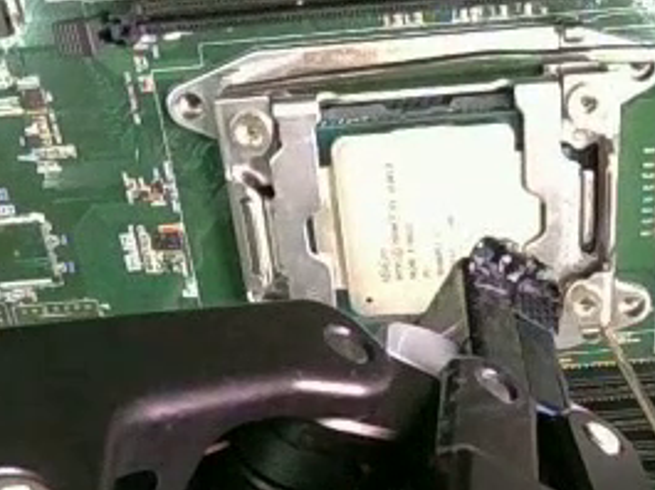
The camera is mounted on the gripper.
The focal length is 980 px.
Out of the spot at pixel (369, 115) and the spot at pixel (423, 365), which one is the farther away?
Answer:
spot at pixel (369, 115)
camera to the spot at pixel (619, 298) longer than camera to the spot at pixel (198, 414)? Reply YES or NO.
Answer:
YES
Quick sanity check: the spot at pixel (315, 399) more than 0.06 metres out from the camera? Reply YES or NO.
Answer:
YES
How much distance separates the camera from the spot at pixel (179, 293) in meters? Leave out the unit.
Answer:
0.231
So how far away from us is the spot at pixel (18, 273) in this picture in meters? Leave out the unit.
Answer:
0.231
